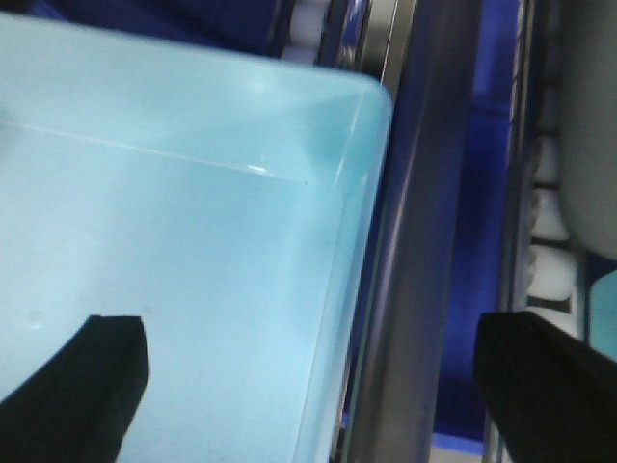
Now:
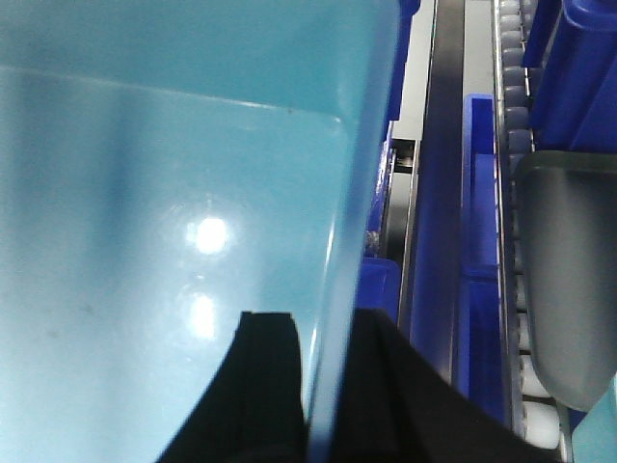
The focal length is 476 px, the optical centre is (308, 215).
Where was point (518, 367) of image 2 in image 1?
[530, 203]
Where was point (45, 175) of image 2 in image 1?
out of view
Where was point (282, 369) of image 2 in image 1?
on the gripper
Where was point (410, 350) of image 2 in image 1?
on the gripper
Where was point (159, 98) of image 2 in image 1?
out of view
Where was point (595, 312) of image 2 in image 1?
out of view
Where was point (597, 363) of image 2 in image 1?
out of view
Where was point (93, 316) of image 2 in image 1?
out of view
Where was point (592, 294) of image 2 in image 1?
out of view
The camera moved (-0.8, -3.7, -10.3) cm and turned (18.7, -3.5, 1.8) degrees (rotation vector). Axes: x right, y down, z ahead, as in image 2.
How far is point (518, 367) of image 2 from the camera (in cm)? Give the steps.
In image 1: (530, 203)
Lens distortion: small
With the camera's turn undone = (530, 203) rotated by (-18.7, 3.5, -1.8) degrees = (580, 357)
Parallax in x = 580 - 518 = 62 px
Pixels from centre = 580 - 308 = 272 px
Depth = (focal length × move right - pixels from centre × move ahead) / parallax = (476 × (-0.8) - 272 × (-10.3)) / 62 = (-380.8 - (-2801.6)) / 62 = 2420.8 / 62 = 39.0 cm
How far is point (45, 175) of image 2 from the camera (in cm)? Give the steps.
In image 1: out of view, so can't triangulate
Depth ≈ 20.6 cm
